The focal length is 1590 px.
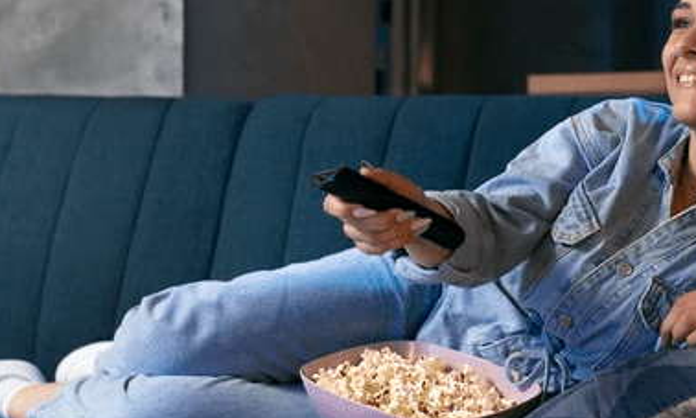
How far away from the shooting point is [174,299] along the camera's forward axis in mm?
2216

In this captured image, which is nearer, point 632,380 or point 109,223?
point 632,380

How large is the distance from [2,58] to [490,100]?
1958mm

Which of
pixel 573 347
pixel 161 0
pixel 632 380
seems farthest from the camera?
pixel 161 0

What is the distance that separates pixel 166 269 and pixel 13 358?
0.35 metres

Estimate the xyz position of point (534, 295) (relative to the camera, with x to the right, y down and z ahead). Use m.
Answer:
(0.24, 0.11, 2.05)

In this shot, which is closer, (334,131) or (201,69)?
(334,131)

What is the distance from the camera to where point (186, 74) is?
4.10 meters

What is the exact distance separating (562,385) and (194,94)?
2.33 m

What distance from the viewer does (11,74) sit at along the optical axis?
4.18 metres

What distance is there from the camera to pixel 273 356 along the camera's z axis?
2.16 m

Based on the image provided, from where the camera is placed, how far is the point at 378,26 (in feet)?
18.3

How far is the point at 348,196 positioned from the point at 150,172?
120cm

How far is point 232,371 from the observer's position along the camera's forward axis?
2169 millimetres

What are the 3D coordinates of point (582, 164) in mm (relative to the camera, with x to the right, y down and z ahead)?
(316, -59, 2125)

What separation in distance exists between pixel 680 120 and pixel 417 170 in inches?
27.7

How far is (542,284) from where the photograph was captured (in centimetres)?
204

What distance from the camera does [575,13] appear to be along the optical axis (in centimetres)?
650

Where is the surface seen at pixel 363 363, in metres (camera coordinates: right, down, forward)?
(0.02, 0.20, 2.03)

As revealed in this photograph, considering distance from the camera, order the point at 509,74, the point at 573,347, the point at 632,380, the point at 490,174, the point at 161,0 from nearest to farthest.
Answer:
the point at 632,380 → the point at 573,347 → the point at 490,174 → the point at 161,0 → the point at 509,74

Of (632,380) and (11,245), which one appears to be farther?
(11,245)

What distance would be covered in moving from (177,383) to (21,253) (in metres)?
0.92

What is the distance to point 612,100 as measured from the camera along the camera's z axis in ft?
7.45
